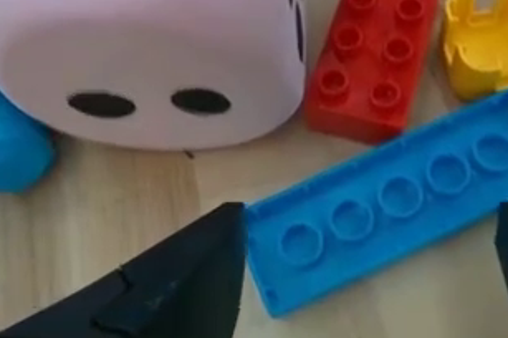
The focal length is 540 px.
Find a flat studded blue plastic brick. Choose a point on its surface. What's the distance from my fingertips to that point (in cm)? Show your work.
Where the fingertips would meet: pixel (380, 228), depth ≈ 11.0 cm
Flat studded blue plastic brick: pixel (406, 199), depth ≈ 15.8 cm
Forward = object depth − fingertip depth = 15.8 − 11.0 = 4.8 cm
Right of the fingertips ≈ 1.2 cm
Down from the fingertips ≈ 0.0 cm
Distance = √(forward² + right² + down²) = √(4.8² + 1.2² + 0.0²) = 4.9 cm
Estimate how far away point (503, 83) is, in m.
0.171
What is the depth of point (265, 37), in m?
0.133
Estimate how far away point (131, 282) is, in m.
0.070
